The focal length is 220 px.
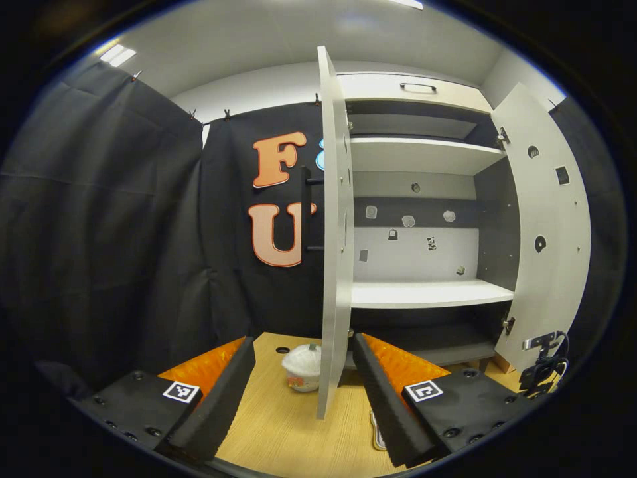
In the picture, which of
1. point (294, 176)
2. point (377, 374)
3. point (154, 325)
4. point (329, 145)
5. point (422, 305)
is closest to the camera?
point (377, 374)

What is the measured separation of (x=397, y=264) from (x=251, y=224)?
2.221 ft

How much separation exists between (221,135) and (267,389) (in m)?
1.36

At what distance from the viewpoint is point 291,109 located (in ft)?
3.17

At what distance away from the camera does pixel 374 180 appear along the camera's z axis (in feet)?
2.47

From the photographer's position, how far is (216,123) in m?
1.01

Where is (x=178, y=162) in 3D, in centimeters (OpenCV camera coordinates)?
(-67.4, -43.1, 80.4)

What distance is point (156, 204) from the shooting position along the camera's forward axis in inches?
26.75

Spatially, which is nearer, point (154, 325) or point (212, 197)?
point (154, 325)

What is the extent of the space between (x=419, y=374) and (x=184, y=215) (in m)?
1.07

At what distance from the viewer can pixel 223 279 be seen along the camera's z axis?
96.7 centimetres

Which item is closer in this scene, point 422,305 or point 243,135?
point 422,305

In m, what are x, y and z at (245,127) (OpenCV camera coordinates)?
(-0.395, -0.712, 0.987)

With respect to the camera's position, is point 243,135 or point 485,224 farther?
point 243,135

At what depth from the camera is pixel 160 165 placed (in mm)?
687

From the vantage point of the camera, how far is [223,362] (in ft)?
0.31

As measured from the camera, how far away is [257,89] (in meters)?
1.03

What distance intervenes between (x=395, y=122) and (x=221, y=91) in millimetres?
1303

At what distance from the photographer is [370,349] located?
11.6 cm

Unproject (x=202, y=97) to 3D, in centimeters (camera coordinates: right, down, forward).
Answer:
(-85.5, -123.8, 108.9)

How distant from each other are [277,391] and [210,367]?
0.55 metres

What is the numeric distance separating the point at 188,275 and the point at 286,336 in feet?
1.89

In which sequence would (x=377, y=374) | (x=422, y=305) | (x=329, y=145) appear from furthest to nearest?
1. (x=422, y=305)
2. (x=329, y=145)
3. (x=377, y=374)
